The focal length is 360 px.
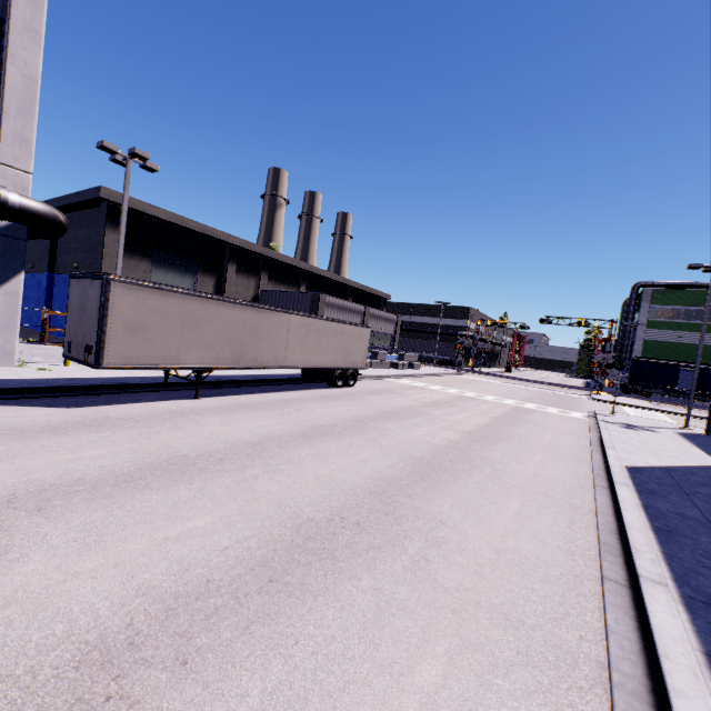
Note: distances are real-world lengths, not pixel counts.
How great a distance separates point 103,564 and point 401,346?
60839mm

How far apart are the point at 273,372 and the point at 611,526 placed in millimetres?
18742

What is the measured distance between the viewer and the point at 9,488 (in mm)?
5727

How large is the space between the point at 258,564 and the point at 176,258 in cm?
3016

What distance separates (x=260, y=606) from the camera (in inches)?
157

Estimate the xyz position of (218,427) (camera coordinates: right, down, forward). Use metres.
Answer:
(-4.04, 2.11, 10.47)

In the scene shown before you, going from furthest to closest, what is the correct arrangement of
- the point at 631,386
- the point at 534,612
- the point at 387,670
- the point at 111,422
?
the point at 631,386
the point at 111,422
the point at 534,612
the point at 387,670

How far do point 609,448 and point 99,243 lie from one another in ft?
104

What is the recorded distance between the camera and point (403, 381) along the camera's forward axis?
30219mm

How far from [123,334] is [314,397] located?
8676mm

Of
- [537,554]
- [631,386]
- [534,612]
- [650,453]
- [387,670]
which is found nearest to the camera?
[387,670]

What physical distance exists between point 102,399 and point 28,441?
14.6ft

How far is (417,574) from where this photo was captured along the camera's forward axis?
4910mm

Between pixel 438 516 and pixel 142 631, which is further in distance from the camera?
pixel 438 516

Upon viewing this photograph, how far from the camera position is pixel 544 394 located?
35312mm

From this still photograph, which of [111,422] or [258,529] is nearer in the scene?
[258,529]

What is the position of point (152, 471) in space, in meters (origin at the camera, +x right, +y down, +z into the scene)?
(-3.99, 2.29, 7.00)

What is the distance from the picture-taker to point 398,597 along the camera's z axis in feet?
14.5

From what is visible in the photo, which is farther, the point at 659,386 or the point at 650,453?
the point at 659,386

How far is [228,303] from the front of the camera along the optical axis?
13.9m

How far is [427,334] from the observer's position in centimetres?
6638

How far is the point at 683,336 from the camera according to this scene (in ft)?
154

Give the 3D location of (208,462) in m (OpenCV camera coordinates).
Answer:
(-3.23, 2.35, 7.79)
